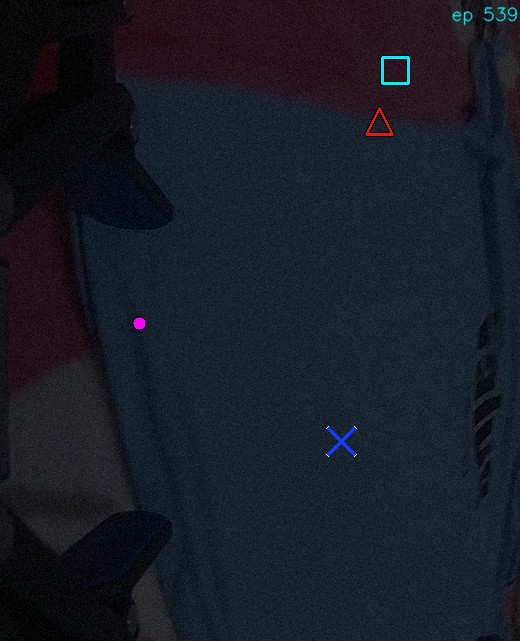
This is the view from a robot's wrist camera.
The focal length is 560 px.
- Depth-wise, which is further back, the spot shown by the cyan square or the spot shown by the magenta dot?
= spot shown by the cyan square
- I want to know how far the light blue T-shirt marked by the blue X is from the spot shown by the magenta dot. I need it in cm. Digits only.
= 12.8
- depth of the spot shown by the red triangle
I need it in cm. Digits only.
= 27.1
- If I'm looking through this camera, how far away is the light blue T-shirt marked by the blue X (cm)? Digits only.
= 25.5
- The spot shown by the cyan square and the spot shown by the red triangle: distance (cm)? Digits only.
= 6.0
